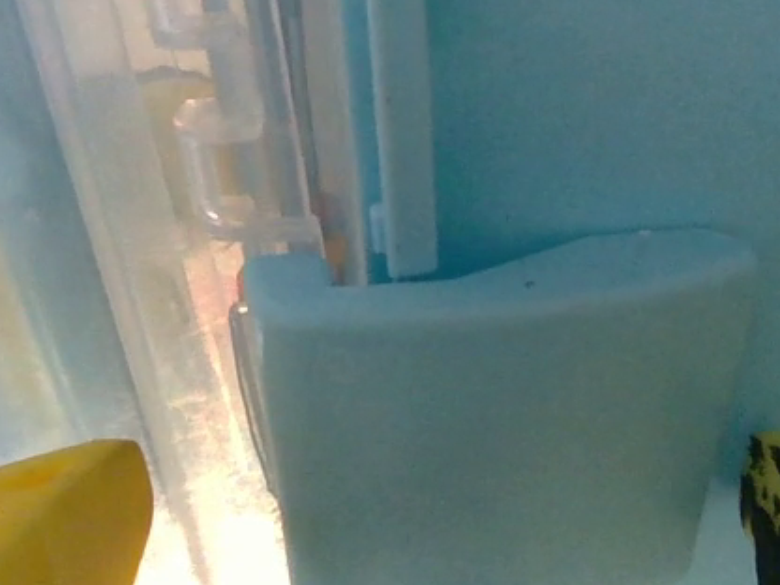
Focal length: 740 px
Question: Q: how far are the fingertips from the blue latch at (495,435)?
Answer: Estimated at 0.020m.

